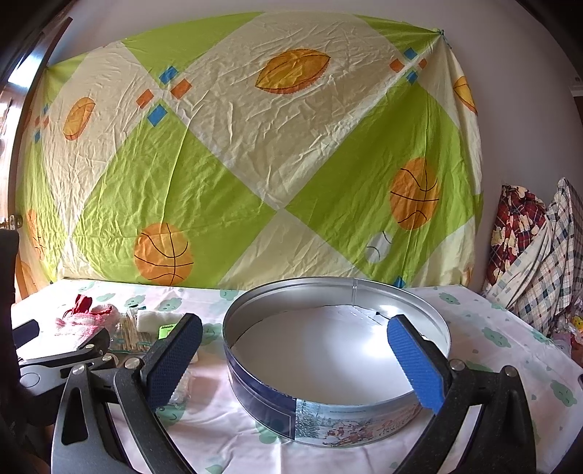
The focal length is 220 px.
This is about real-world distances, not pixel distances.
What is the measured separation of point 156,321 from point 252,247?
23.5 cm

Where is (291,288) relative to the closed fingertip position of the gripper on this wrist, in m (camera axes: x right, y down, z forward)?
(-0.006, 0.024, 0.231)

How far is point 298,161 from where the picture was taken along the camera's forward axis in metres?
0.387

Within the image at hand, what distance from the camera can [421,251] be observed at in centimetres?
45.9

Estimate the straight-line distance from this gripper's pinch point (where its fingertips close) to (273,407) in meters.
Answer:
0.084

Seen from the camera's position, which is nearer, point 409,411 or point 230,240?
point 409,411

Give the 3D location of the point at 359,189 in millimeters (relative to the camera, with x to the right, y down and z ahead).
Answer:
(134, -125, 431)

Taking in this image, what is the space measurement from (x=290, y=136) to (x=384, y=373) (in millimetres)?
402

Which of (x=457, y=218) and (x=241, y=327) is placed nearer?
(x=241, y=327)

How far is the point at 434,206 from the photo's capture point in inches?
17.07

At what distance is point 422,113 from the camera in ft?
1.257

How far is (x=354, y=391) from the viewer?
0.199 meters

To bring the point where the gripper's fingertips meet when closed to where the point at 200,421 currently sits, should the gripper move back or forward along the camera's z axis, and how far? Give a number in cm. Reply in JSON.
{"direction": "forward", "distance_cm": 2.3}

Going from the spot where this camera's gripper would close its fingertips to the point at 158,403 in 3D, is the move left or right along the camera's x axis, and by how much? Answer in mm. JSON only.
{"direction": "left", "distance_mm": 52}

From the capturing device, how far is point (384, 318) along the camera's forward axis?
33.9cm

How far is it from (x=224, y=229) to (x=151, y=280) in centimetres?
22.2

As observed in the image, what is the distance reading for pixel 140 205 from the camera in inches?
14.57

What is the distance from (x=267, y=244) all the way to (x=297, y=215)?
0.263 feet

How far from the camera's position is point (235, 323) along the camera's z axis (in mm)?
272

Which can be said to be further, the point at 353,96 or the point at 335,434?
the point at 353,96

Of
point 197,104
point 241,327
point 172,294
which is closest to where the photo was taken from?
point 241,327

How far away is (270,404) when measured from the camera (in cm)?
14.0

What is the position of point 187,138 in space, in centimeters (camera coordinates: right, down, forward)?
(-20.1, -21.3, 35.0)

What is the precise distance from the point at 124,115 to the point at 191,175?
0.807 ft

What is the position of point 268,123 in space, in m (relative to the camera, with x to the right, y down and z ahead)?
(-0.047, -0.234, 0.361)

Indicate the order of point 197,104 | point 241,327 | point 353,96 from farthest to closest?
1. point 353,96
2. point 197,104
3. point 241,327

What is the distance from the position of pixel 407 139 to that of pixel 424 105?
0.114 metres
